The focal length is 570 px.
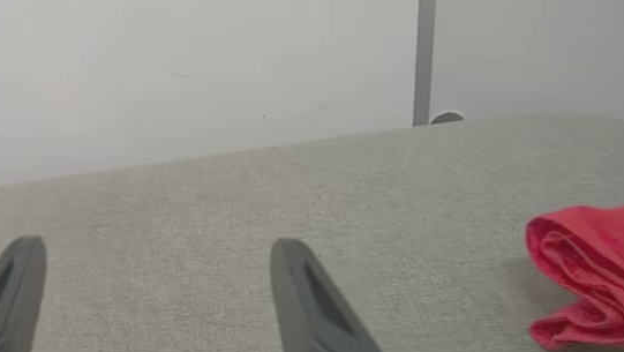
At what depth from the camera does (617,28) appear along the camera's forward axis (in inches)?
26.92

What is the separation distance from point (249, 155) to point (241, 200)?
0.061 metres

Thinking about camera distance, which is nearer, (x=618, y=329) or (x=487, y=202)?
(x=618, y=329)

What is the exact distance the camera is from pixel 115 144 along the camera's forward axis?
0.633 m

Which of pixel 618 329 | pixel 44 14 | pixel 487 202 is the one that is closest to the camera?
pixel 618 329

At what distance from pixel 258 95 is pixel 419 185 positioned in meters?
0.289

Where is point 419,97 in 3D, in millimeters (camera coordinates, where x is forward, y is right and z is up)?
(681, 113, 87)

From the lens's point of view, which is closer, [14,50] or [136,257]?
[136,257]

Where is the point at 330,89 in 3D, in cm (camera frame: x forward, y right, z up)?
(65.4, 1.8, 9.5)

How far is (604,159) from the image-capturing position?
1.362 ft

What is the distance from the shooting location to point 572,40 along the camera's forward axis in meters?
0.680

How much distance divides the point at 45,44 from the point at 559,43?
54.6cm

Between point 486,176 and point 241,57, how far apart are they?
304 millimetres

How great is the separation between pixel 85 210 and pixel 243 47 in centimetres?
29.4

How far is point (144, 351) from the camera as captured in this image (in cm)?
27.2

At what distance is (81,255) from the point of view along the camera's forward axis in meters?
0.334

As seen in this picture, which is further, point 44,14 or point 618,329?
point 44,14

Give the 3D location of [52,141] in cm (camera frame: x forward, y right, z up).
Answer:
(61.2, -29.7, 3.9)

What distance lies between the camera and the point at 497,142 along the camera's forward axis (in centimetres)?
44.2

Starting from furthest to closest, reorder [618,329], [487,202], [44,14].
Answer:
[44,14]
[487,202]
[618,329]

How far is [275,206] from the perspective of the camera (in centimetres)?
37.7

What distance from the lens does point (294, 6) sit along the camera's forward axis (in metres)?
0.598

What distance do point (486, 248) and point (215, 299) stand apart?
0.479 feet
